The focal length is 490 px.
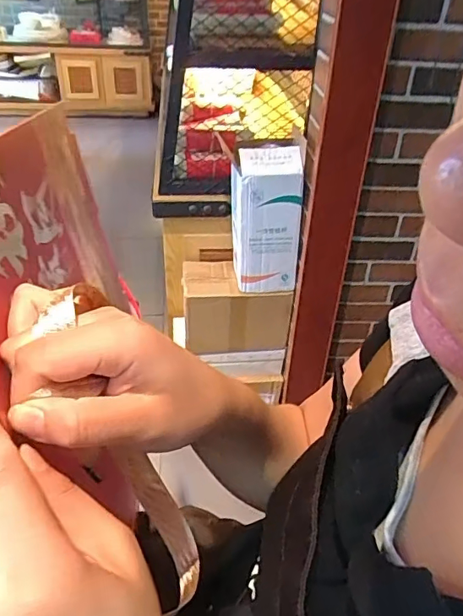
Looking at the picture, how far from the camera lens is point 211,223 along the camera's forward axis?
4.019 feet

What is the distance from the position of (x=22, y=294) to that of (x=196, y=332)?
38.68 inches

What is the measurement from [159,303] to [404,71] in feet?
4.34

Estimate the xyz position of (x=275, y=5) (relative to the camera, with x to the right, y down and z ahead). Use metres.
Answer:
(0.091, -0.634, 1.035)

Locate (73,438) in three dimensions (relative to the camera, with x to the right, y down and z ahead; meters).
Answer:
(-0.069, 0.057, 0.216)

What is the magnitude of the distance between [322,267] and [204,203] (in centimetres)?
32.2

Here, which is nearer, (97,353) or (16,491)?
(16,491)

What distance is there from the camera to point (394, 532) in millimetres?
235

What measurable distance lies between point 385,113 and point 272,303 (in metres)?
0.48

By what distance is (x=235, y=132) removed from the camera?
1.14 meters

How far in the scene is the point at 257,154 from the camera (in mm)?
1007

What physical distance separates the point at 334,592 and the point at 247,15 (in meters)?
1.10

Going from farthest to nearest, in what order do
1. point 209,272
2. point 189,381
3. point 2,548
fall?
1. point 209,272
2. point 189,381
3. point 2,548

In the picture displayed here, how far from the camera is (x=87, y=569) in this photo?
0.19 m

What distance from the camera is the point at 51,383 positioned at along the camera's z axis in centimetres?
22.4

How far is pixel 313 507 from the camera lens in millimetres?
259

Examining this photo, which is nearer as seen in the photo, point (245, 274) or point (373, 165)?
point (373, 165)

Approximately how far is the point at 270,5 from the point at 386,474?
1067mm

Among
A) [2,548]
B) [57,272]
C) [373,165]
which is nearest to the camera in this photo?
[2,548]

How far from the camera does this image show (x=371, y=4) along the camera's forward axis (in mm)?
819

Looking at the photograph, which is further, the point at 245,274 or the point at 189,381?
the point at 245,274

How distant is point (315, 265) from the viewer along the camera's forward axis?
1.15 metres

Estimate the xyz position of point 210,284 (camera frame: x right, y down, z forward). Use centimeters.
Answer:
(-4.9, -5.5, 117.3)
